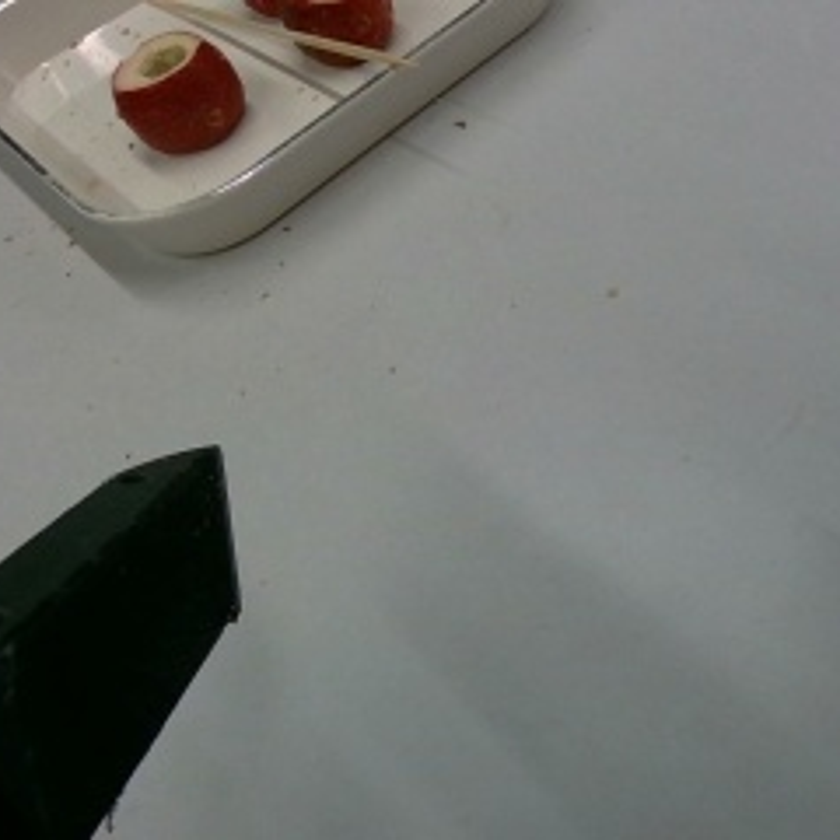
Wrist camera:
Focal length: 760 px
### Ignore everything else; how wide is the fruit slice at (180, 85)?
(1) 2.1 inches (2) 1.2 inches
2

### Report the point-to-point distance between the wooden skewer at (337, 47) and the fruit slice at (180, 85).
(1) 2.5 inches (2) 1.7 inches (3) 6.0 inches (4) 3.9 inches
2

